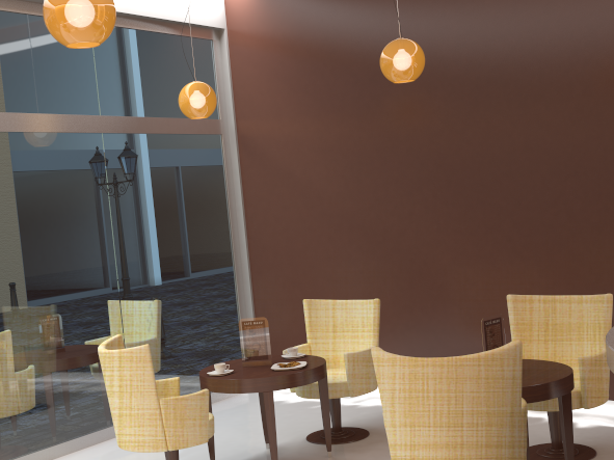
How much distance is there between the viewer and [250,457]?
6504 millimetres

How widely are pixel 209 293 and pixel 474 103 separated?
9.78 feet

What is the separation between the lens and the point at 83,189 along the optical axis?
738cm

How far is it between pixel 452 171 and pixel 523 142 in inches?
26.4

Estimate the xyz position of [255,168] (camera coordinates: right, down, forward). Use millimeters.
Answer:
(-498, -585, 8826)

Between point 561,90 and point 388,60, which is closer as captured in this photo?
point 388,60

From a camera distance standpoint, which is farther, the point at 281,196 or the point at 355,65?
the point at 281,196

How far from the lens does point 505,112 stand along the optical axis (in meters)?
7.26

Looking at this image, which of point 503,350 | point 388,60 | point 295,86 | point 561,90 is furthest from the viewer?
point 295,86

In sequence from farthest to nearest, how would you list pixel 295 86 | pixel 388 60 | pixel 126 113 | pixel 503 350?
pixel 295 86, pixel 126 113, pixel 388 60, pixel 503 350

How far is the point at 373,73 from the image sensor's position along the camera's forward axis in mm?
8000

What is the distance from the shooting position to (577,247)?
6.93 meters

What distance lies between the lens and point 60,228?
23.5ft

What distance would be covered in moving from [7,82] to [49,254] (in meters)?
1.33

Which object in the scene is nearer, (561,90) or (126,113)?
(561,90)

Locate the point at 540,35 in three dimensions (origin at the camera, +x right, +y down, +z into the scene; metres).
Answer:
(1.75, -1.45, 7.00)

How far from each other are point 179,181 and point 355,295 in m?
1.90

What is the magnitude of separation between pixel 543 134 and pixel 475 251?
1103mm

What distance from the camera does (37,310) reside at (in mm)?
6921

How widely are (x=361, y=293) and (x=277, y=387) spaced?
250 cm

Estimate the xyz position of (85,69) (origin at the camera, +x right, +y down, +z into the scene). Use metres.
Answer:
(-1.80, -1.31, 7.49)

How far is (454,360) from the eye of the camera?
427 cm

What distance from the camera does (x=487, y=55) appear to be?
7322 mm
